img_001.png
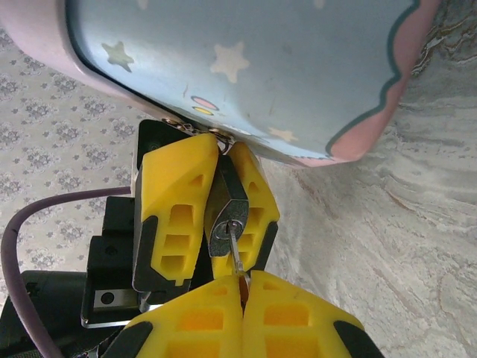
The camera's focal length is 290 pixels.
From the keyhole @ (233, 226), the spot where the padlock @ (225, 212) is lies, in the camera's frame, 0.003 m left, 0.006 m up and 0.005 m back.
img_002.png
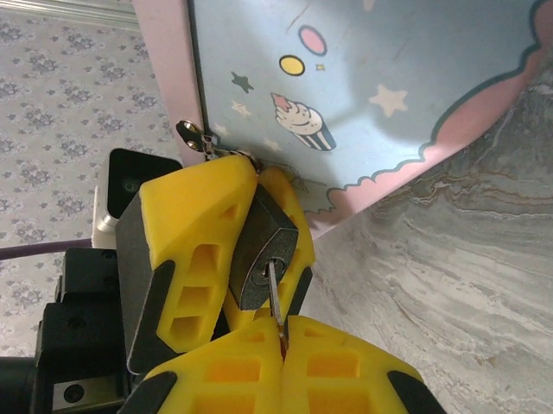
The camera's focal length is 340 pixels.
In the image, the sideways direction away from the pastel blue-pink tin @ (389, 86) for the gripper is left.
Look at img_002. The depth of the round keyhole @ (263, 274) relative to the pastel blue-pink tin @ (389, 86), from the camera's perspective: farther.
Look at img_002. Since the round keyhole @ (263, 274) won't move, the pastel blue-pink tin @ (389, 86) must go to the left in the image to meet it.
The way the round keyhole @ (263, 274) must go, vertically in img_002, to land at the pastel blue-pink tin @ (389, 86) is up.
